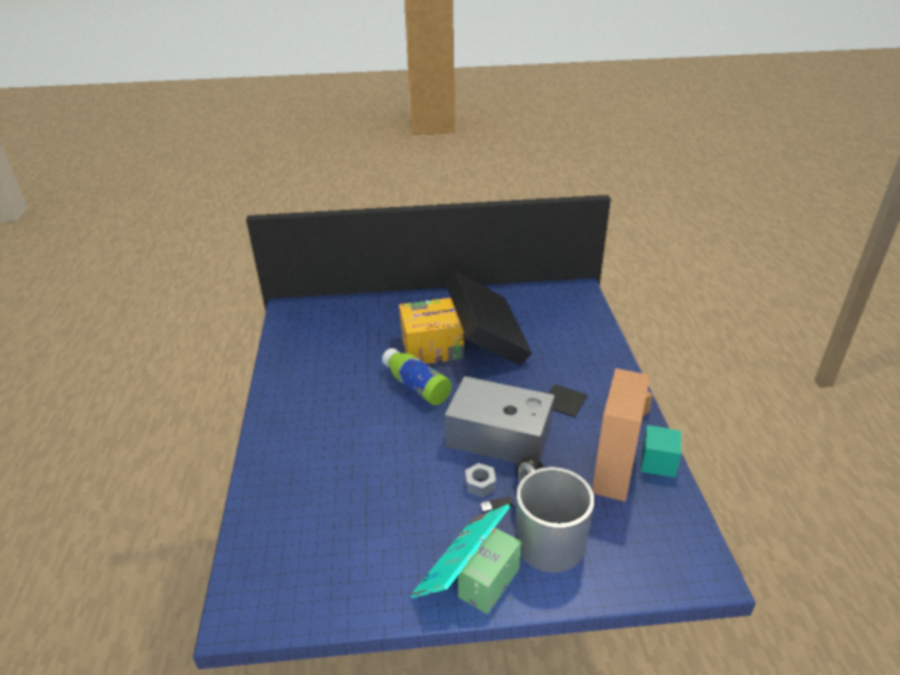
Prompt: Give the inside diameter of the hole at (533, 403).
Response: 23 mm

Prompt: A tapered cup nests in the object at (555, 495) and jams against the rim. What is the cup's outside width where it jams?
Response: 84 mm

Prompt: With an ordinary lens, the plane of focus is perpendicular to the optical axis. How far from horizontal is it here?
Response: 54 degrees

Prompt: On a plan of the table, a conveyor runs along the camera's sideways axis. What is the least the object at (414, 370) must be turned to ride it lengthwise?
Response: 47 degrees

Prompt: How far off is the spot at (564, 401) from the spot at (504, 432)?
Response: 167 mm

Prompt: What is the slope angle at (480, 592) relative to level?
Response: 90 degrees

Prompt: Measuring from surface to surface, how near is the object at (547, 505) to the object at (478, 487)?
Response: 36 mm

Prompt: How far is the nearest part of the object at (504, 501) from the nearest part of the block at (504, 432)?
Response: 67 mm

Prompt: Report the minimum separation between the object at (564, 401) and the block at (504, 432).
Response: 35 mm

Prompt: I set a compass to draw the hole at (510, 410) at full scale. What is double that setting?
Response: 21 mm

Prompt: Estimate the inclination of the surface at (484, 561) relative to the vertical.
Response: 90 degrees

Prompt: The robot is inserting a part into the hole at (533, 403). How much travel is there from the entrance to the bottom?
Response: 5 mm

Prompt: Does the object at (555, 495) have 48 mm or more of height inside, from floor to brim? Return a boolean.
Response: true

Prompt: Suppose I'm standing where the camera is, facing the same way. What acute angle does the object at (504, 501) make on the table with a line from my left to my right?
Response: 14 degrees

